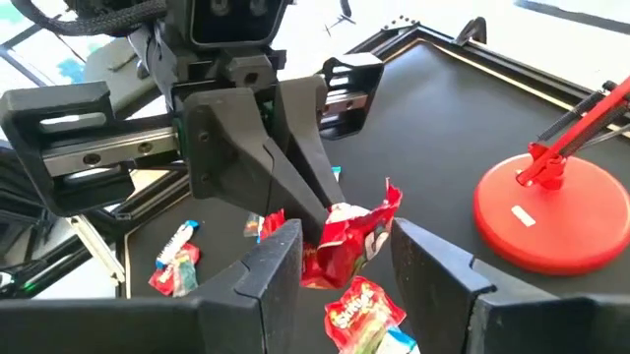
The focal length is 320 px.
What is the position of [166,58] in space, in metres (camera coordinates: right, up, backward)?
(-0.079, 0.061, -0.162)

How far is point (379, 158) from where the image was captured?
51.2 cm

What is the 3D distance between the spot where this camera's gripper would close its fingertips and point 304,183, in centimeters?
3.7

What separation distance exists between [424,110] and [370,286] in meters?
0.311

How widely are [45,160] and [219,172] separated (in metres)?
0.068

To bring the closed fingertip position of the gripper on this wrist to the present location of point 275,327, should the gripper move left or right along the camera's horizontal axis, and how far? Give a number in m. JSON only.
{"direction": "left", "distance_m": 0.020}

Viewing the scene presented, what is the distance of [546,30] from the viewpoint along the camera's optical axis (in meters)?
1.733

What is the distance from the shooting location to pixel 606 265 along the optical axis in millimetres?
322

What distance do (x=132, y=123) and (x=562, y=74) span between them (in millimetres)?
565

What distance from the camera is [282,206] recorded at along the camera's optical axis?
0.462ft

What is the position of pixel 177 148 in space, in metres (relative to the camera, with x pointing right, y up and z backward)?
(-0.070, 0.014, -0.156)

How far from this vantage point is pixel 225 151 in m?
0.152

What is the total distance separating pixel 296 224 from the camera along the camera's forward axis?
3.89 inches

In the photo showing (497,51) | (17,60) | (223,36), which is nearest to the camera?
(223,36)

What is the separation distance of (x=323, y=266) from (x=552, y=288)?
0.314m

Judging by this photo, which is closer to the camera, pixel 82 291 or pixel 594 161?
pixel 594 161

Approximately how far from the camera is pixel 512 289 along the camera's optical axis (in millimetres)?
61

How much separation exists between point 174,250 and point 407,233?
53.8 cm

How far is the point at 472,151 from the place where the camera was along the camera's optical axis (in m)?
0.459

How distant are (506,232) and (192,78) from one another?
34.7 centimetres

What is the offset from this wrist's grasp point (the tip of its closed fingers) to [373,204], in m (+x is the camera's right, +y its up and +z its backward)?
(0.066, -0.019, -0.358)

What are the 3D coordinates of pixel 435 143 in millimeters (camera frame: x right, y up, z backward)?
(175, 54, -490)

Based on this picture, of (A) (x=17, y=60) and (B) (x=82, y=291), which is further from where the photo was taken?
(A) (x=17, y=60)

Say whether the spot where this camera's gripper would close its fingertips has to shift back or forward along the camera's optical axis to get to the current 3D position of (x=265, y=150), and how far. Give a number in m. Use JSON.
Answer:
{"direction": "forward", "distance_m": 0.031}

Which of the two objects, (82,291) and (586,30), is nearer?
(82,291)

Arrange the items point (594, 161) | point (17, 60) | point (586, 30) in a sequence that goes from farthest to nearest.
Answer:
point (17, 60) → point (586, 30) → point (594, 161)

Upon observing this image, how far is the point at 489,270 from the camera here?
0.068 m
